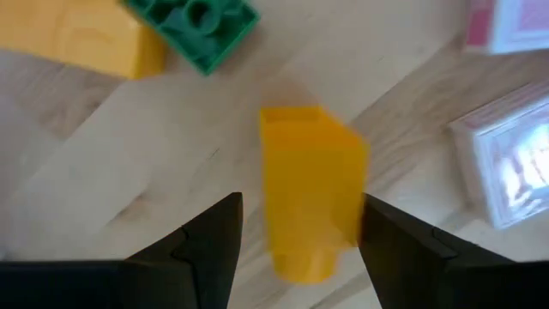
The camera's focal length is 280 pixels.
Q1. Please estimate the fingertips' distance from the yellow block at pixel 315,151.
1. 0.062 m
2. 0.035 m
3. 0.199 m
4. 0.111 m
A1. 2

